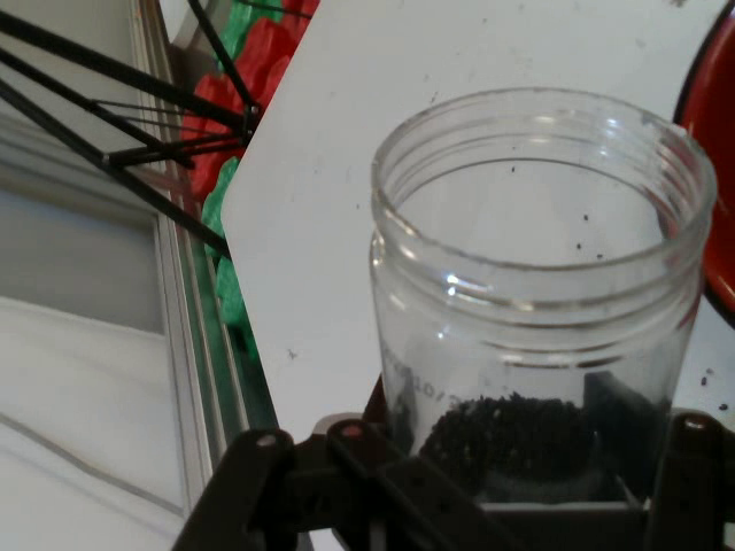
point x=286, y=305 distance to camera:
55.5 centimeters
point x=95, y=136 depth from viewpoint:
108.9 centimeters
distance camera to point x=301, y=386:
50.1 centimeters
